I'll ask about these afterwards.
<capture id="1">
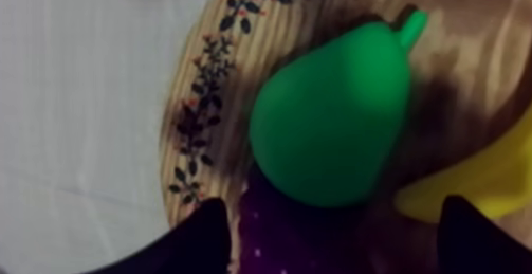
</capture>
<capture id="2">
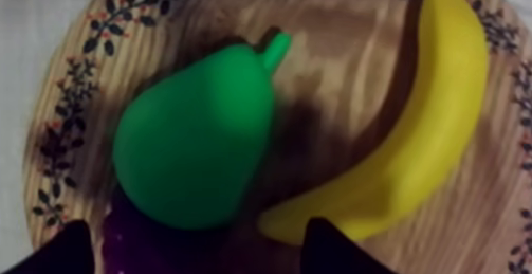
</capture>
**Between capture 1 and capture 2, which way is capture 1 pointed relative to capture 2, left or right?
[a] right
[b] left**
b

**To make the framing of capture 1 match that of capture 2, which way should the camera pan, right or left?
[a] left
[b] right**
b

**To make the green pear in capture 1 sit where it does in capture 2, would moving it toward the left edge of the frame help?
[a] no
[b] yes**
b

